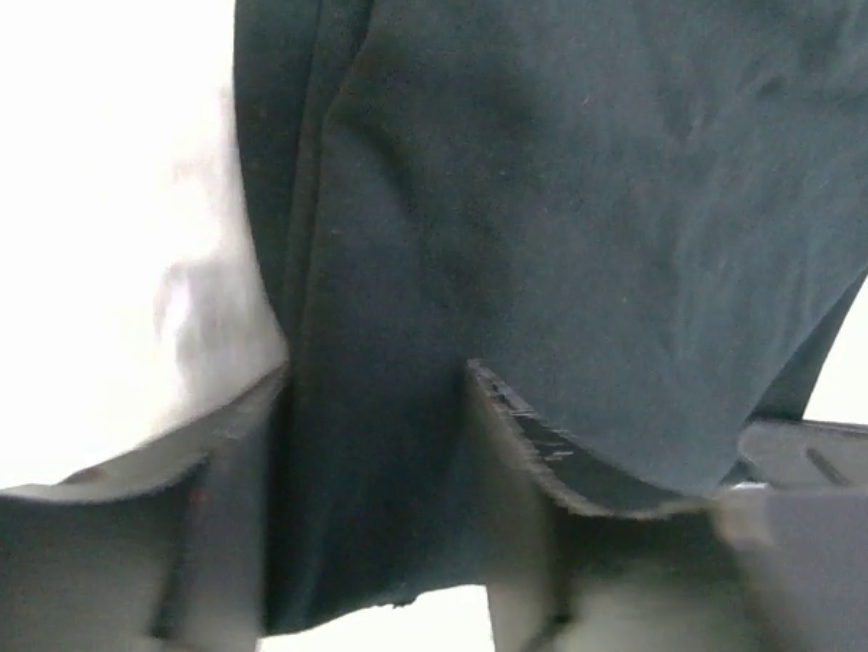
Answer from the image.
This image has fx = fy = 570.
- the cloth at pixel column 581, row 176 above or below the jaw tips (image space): above
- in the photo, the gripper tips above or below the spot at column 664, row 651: above
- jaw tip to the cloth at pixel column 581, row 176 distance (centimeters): 8.5
